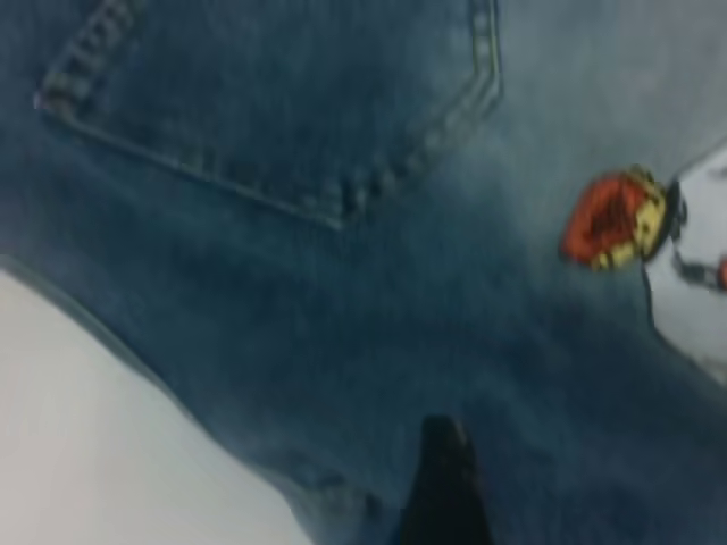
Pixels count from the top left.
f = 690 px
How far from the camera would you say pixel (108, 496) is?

roughly 257 mm

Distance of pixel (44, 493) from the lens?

roughly 261 mm

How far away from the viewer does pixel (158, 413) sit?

roughly 258 mm

